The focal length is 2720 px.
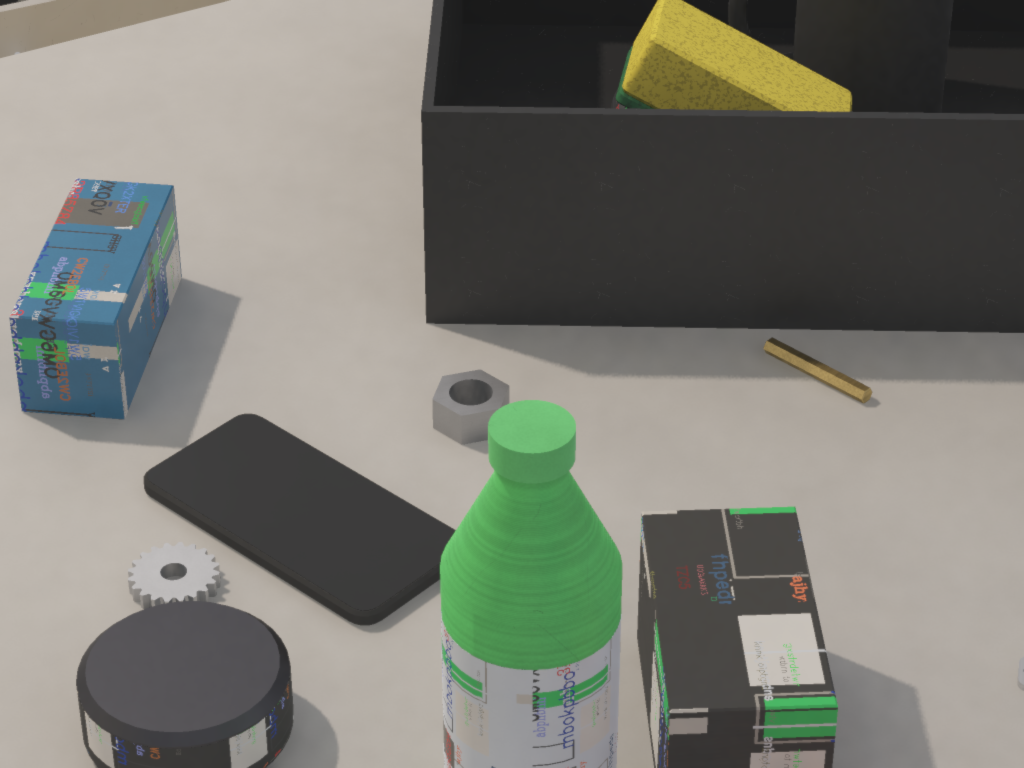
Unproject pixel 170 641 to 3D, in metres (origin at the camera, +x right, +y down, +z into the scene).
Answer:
(-0.137, 0.103, 1.093)

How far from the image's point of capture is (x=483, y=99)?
4.915ft

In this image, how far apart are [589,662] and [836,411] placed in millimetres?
350

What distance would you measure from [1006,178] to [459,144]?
0.256 metres

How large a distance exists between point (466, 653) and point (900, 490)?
332 mm

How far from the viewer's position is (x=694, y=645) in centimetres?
104.0

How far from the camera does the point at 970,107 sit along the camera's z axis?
149.1 cm

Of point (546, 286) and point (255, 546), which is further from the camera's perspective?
point (546, 286)

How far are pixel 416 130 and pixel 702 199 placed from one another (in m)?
0.245

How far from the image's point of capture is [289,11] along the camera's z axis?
5.199 feet

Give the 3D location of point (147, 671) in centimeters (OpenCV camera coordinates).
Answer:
(-14.4, 11.4, 107.9)

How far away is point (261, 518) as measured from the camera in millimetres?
1198

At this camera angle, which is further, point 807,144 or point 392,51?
point 392,51

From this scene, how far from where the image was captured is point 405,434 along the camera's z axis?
1260 mm

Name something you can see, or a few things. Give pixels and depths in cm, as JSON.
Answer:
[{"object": "box", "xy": [732, 642], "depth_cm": 104.1}, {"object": "gear", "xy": [170, 564], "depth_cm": 117.5}]

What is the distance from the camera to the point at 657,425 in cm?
126.6

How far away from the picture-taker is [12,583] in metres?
1.175

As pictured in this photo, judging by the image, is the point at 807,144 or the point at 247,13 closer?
the point at 807,144
